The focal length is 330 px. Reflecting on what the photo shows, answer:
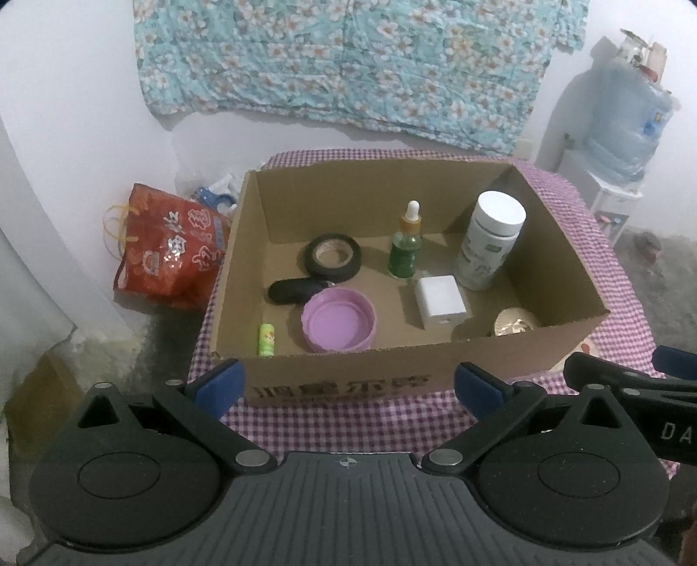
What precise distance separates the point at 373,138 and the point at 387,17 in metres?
0.40

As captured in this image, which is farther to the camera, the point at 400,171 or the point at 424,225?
the point at 424,225

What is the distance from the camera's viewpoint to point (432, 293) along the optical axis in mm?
310

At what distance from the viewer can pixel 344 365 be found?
0.675ft

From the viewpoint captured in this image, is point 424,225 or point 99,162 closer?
point 424,225

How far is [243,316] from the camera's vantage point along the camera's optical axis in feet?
0.84

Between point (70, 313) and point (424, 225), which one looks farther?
point (70, 313)

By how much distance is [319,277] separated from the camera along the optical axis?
1.132 feet

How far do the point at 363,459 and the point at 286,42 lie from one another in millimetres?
953

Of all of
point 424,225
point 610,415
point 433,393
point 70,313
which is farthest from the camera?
point 70,313

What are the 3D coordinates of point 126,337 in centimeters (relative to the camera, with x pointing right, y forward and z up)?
(-68.1, 81.3, -15.3)

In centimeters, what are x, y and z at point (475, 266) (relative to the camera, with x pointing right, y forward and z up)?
(12.6, 31.8, 2.1)

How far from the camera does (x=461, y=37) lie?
0.67 meters

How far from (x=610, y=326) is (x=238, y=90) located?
1.04 metres

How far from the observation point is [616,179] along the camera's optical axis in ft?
2.44

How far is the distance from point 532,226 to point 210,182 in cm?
108.0

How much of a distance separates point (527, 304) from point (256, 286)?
0.29m

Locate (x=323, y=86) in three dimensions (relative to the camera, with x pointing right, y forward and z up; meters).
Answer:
(-0.079, 0.806, 0.569)

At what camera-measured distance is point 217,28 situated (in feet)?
2.08

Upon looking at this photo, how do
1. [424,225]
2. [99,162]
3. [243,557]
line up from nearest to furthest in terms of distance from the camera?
[243,557] → [424,225] → [99,162]

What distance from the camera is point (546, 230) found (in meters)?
0.29

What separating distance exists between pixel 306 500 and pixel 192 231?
2.717ft

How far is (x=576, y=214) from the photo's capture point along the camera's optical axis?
439 mm
